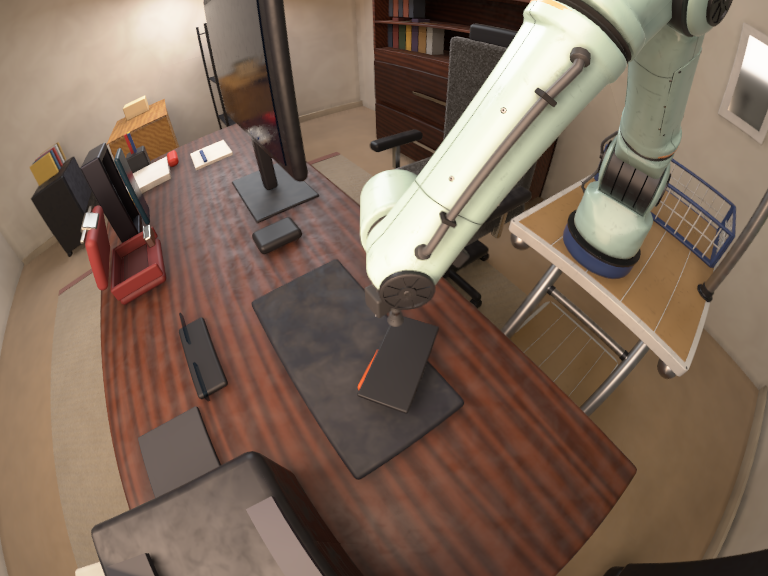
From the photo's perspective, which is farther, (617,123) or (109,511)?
(617,123)

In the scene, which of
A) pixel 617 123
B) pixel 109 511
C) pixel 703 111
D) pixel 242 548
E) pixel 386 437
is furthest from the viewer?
pixel 617 123

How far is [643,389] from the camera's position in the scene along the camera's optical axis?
129.9 cm

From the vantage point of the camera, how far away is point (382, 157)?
279.6 cm

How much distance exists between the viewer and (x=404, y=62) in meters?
2.128

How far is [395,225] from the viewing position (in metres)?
0.261

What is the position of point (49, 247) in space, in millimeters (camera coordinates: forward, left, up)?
(2266, 3761, 455)

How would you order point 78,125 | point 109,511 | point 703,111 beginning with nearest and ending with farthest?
point 109,511, point 703,111, point 78,125

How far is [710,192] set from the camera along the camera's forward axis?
3.851 ft

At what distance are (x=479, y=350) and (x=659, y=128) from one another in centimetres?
56.1

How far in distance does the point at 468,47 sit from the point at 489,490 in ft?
5.157

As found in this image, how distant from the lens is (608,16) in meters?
0.106

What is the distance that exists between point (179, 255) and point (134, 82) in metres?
2.819

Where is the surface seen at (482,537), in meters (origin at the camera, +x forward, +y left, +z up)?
(0.441, -0.174, -0.441)

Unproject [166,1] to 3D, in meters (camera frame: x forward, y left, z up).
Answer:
(1.707, 2.035, 2.680)

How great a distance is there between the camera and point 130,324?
74.7 cm

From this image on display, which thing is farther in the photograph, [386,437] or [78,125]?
[78,125]

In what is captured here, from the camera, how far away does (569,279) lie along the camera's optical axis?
1.810 meters

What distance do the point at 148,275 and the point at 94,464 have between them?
1.273 meters

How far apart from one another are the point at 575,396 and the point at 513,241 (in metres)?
0.948

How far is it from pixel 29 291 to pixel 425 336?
148.56 inches

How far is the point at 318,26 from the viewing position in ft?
9.201
